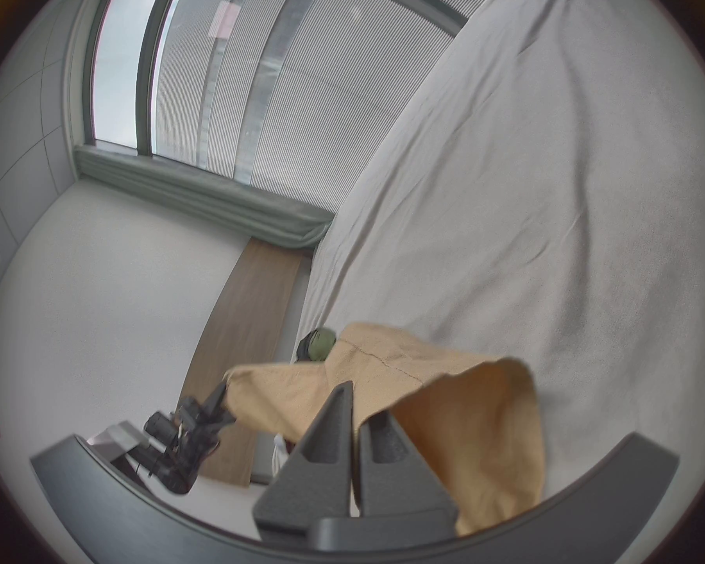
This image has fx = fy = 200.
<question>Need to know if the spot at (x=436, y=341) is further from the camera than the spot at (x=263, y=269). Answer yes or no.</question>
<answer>No.</answer>
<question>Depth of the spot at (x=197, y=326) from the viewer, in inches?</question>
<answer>About 36 inches.</answer>
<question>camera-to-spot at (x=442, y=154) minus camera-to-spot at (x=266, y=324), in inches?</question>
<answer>About -29 inches.</answer>
